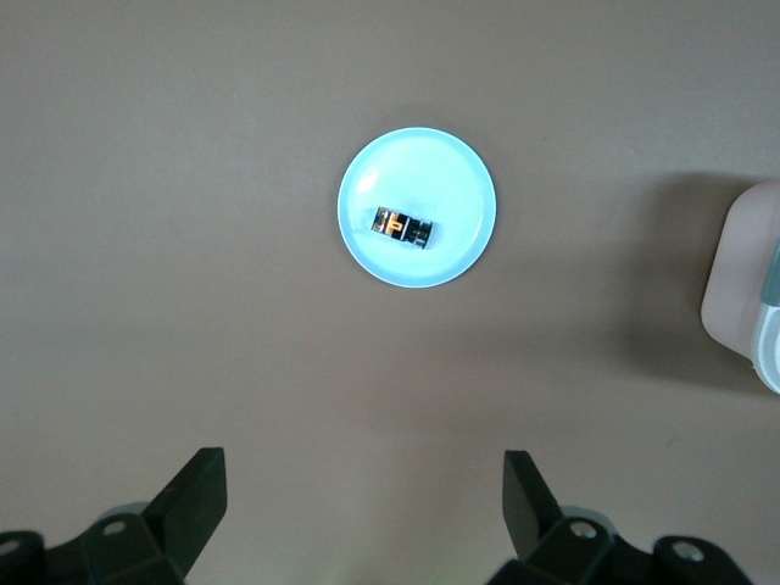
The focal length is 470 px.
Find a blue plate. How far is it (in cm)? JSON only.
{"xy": [421, 173], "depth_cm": 56.1}
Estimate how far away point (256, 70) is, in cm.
55.5
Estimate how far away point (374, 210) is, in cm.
57.1
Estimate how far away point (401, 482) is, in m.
0.643
